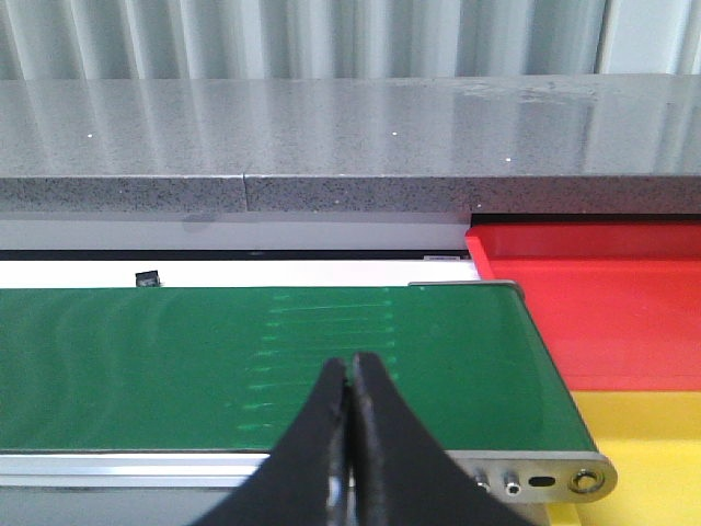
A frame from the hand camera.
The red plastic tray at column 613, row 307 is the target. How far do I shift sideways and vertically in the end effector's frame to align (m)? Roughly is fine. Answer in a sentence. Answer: The gripper should go 0.22 meters to the right and 0.14 meters down.
